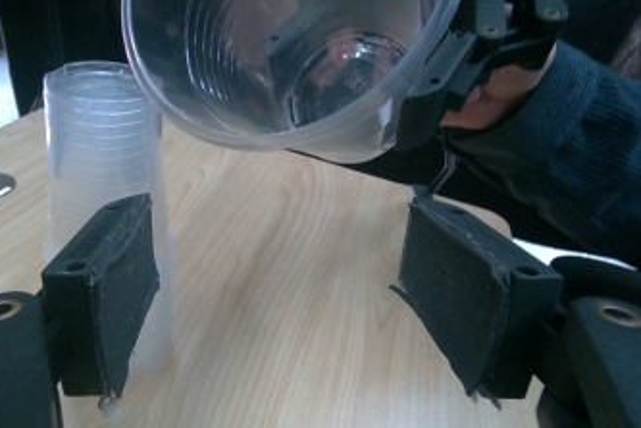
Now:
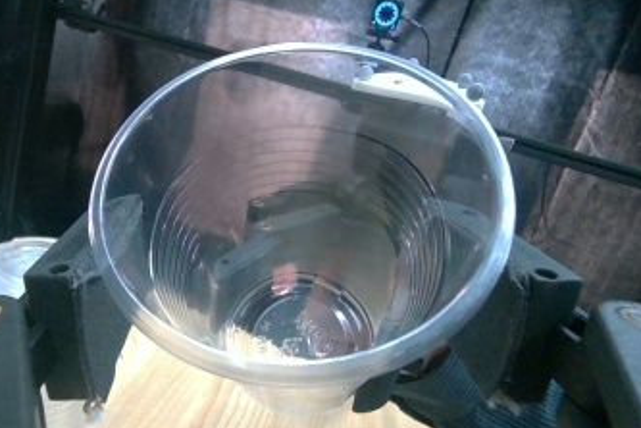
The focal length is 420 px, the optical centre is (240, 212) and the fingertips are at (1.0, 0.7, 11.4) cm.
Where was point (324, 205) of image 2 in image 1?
out of view
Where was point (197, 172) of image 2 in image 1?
out of view
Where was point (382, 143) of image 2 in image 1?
out of view
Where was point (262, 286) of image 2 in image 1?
[317, 53]
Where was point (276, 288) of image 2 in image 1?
[335, 53]
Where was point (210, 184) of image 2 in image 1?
out of view
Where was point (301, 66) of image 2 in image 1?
out of view
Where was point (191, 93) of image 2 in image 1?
out of view
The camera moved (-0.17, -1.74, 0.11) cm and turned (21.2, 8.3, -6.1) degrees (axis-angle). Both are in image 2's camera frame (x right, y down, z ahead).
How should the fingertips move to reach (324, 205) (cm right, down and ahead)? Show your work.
Match in image 1: out of view, so can't triangulate
Depth by eye ≈ 14.1 cm
Right of the camera = (x - centre x) × depth / focal length = (324 - 240) × 14.1 / 420 = 2.8 cm
Down from the camera = (y - centre y) × depth / focal length = (205 - 212) × 14.1 / 420 = -0.2 cm
Offset = (right, down, depth) - fingertips = (2.8, -0.2, 14.1) - (1.0, 0.7, 11.4) = (1.8, -0.9, 2.7) cm
Is that point where the fingertips would close? no
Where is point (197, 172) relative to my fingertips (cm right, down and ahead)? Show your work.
Match in image 1: out of view, so can't triangulate
Depth by eye ≈ 12.3 cm
Right of the camera = (x - centre x) × depth / focal length = (197 - 240) × 12.3 / 420 = -1.3 cm
Down from the camera = (y - centre y) × depth / focal length = (172 - 212) × 12.3 / 420 = -1.2 cm
Offset = (right, down, depth) - fingertips = (-1.3, -1.2, 12.3) - (1.0, 0.7, 11.4) = (-2.3, -1.9, 0.9) cm
Is that point where the fingertips would close? maybe
